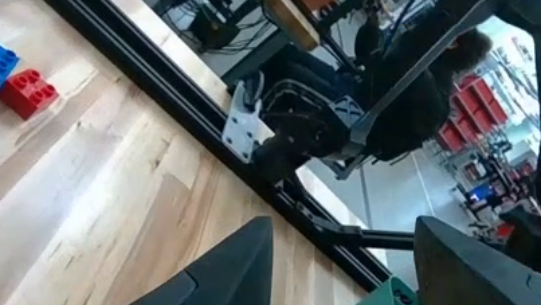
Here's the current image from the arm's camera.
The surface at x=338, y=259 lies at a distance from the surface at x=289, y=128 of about 22.8 cm.
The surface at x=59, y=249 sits 33.6 cm from the camera.
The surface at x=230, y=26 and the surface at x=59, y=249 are 248.7 cm apart.
